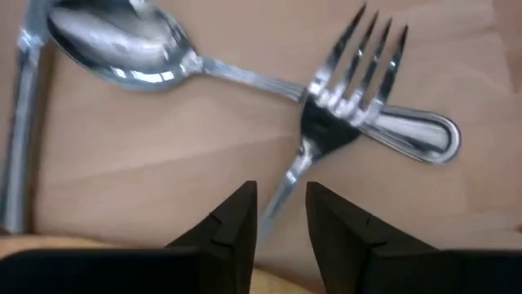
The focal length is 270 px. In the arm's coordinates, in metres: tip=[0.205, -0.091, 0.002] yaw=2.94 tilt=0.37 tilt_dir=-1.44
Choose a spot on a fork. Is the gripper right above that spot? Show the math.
Fork: at (329, 134)
Going straight down, the gripper lands at: (286, 185)
Error right in the image ≈ 0.019 m
Error up in the image ≈ 0.023 m
Image right, in the arm's axes = (cos(yaw), sin(yaw)) = (cos(2.94), sin(2.94)) = (-0.980, 0.200)
Image up, in the arm's axes = (-sin(yaw), cos(yaw)) = (-0.200, -0.980)
Move = error right × image right + error up × image up = 0.019 × (-0.980, 0.200) + 0.023 × (-0.200, -0.980) = (-0.023, -0.019) m
New position = tip + move = (0.205, -0.091) + (-0.023, -0.019) = (0.182, -0.110) m
Distance to move = √((-0.023)² + (-0.019)²) = 0.030 m
Lined up (within 0.02 m)? 0.030 ≥ 0.02, so no
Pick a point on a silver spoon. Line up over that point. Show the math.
Silver spoon: at (120, 36)
Going straight down, the gripper lands at: (286, 185)
Error right in the image ≈ -0.079 m
Error up in the image ≈ 0.070 m
Image right, in the arm's axes = (cos(yaw), sin(yaw)) = (cos(2.94), sin(2.94)) = (-0.980, 0.200)
Image up, in the arm's axes = (-sin(yaw), cos(yaw)) = (-0.200, -0.980)
Move = error right × image right + error up × image up = -0.079 × (-0.980, 0.200) + 0.070 × (-0.200, -0.980) = (0.063, -0.084) m
New position = tip + move = (0.205, -0.091) + (0.063, -0.084) = (0.268, -0.175) m
Distance to move = √(0.063² + (-0.084)²) = 0.105 m
Lined up before the move (within 0.02 m)? 0.105 ≥ 0.02, so no
